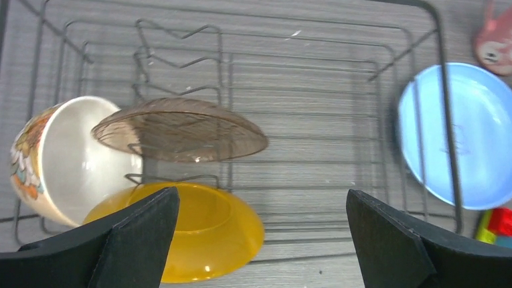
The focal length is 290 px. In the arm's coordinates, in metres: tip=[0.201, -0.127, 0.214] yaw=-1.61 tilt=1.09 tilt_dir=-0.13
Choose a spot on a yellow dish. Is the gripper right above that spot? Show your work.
Yellow dish: pixel (217, 240)
Spot straight below the gripper: (240, 207)
Error right in the picture ~ -0.020 m
Error up in the picture ~ -0.027 m
Picture right, in the arm's axes = (cos(yaw), sin(yaw)) = (cos(-1.61), sin(-1.61)) = (-0.039, -0.999)
Picture up, in the arm's axes = (-sin(yaw), cos(yaw)) = (0.999, -0.039)
Move = error right * picture right + error up * picture up = -0.020 * (-0.039, -0.999) + (-0.027) * (0.999, -0.039) = (-0.026, 0.021) m
Goal = tip + move = (0.201, -0.127) + (-0.026, 0.021) = (0.175, -0.106) m
Distance to move = sqrt((-0.026)**2 + 0.021**2) = 0.033 m
Lined up (within 0.02 m)? 0.033 >= 0.02, so no
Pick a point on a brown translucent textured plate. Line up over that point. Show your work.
Brown translucent textured plate: pixel (175, 130)
Spot straight below the gripper: (240, 207)
Error right in the picture ~ -0.062 m
Error up in the picture ~ 0.072 m
Picture right, in the arm's axes = (cos(yaw), sin(yaw)) = (cos(-1.61), sin(-1.61)) = (-0.039, -0.999)
Picture up, in the arm's axes = (-sin(yaw), cos(yaw)) = (0.999, -0.039)
Move = error right * picture right + error up * picture up = -0.062 * (-0.039, -0.999) + 0.072 * (0.999, -0.039) = (0.074, 0.059) m
Goal = tip + move = (0.201, -0.127) + (0.074, 0.059) = (0.275, -0.068) m
Distance to move = sqrt(0.074**2 + 0.059**2) = 0.095 m
Lined up to begin with (within 0.02 m)? 0.095 >= 0.02, so no
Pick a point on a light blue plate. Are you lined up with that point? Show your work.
Light blue plate: pixel (490, 120)
Spot straight below the gripper: (240, 207)
Error right in the picture ~ 0.367 m
Error up in the picture ~ 0.129 m
Picture right, in the arm's axes = (cos(yaw), sin(yaw)) = (cos(-1.61), sin(-1.61)) = (-0.039, -0.999)
Picture up, in the arm's axes = (-sin(yaw), cos(yaw)) = (0.999, -0.039)
Move = error right * picture right + error up * picture up = 0.367 * (-0.039, -0.999) + 0.129 * (0.999, -0.039) = (0.115, -0.372) m
Goal = tip + move = (0.201, -0.127) + (0.115, -0.372) = (0.316, -0.499) m
Distance to move = sqrt(0.115**2 + (-0.372)**2) = 0.389 m
Lined up (within 0.02 m)? 0.389 >= 0.02, so no
